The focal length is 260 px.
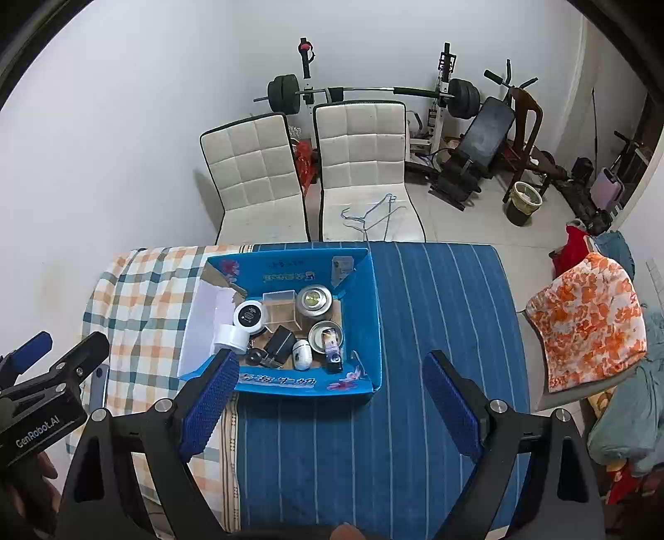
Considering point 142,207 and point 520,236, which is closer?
point 142,207

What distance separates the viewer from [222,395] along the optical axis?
100 millimetres

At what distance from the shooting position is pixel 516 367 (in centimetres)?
41.4

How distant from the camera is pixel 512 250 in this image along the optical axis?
140.3 centimetres

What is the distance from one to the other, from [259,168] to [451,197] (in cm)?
131.3

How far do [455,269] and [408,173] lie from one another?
159.5 centimetres

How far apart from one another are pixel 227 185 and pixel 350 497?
123.5 cm

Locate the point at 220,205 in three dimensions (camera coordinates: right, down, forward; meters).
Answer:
(-0.655, -0.461, 1.390)

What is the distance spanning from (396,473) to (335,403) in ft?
0.585

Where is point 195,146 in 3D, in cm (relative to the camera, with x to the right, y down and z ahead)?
(-68.7, -69.5, 104.1)

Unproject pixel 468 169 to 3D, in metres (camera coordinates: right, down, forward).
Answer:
(0.930, -0.757, 1.414)

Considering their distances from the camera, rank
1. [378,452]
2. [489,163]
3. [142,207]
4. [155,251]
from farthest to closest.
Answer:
1. [489,163]
2. [142,207]
3. [155,251]
4. [378,452]

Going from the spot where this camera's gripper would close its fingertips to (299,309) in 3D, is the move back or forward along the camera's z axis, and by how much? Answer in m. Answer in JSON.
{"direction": "forward", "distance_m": 0.341}

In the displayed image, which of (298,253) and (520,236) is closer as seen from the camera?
(298,253)

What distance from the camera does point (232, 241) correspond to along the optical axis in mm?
1070

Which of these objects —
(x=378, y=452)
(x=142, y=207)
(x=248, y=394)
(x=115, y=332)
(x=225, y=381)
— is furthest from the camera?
(x=142, y=207)

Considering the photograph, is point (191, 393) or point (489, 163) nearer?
point (191, 393)

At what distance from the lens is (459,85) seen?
3.912 ft

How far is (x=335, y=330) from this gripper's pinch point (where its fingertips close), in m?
0.334

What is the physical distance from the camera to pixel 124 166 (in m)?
0.618

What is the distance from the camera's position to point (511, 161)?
146.4 cm

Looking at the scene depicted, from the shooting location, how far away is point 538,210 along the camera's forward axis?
5.218 ft

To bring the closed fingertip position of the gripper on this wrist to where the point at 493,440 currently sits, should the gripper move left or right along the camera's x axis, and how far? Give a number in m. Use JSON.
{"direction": "right", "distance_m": 0.050}

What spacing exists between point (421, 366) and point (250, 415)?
0.339m

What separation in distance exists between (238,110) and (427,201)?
1.499 meters

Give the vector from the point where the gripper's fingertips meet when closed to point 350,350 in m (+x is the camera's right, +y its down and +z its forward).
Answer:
(0.037, 0.087, 0.322)

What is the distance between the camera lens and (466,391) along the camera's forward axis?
8.1cm
